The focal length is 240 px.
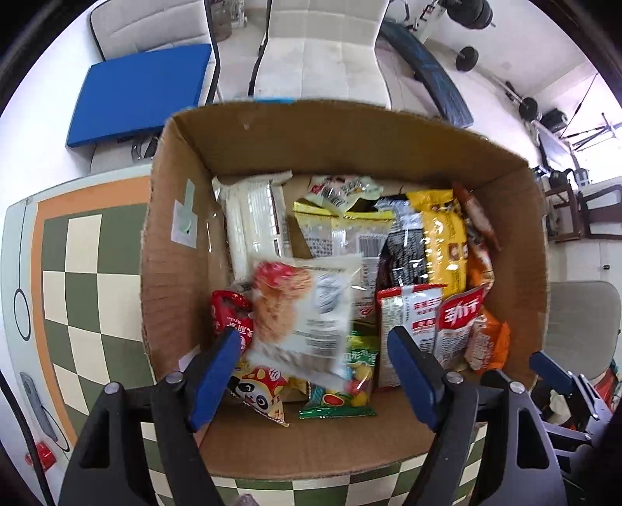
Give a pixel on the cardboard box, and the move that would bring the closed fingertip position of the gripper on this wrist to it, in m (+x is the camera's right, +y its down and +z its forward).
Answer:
(272, 156), offset (-0.036, -0.126, 0.058)

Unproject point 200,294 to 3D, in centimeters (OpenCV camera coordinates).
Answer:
(-10.0, 2.8, 19.0)

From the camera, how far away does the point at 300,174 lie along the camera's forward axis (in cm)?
22.5

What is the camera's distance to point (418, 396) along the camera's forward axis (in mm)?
71

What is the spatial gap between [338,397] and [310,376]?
0.042 metres

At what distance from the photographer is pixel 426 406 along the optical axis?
6.4 centimetres

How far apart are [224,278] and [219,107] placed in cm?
14.9

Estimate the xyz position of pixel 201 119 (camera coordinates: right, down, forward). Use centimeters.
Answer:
(-7.6, -9.6, 12.6)

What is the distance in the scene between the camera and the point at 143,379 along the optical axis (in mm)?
201

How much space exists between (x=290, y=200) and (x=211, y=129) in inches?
3.87

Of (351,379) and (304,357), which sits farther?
(351,379)

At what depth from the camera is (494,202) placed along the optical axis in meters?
0.221

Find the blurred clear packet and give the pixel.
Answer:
(307, 308)

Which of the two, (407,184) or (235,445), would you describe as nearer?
(235,445)

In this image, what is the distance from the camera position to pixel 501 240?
0.217 metres

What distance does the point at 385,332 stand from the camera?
19.1 centimetres

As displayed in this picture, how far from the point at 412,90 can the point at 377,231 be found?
1482 millimetres

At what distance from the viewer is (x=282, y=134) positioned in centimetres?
15.8

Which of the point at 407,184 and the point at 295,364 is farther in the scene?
the point at 407,184
